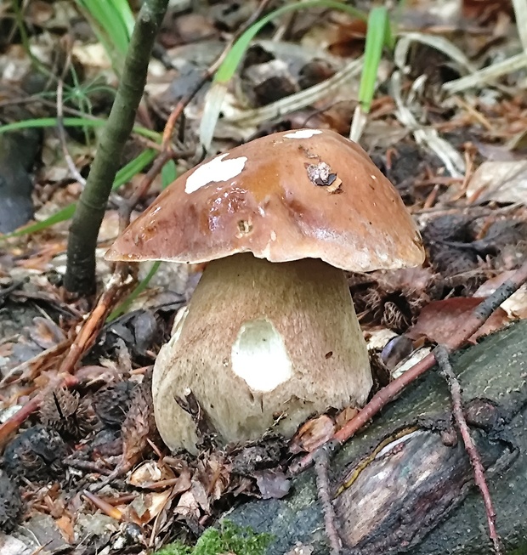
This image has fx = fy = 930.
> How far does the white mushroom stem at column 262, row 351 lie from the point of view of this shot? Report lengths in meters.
0.307 m.
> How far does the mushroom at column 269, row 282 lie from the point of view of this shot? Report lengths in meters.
0.310 m.
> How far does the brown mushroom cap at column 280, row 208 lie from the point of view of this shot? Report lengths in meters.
0.283 m.
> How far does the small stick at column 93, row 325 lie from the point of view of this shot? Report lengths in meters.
0.389 m.
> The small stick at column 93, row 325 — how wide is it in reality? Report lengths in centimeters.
0.7 cm.
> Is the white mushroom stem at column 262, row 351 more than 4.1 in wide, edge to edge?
No.
